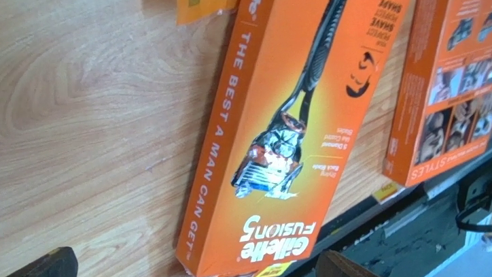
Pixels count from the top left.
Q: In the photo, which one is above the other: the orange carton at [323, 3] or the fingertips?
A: The orange carton at [323, 3]
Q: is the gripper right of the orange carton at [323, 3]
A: No
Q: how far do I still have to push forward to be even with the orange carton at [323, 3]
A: ~12.4 cm
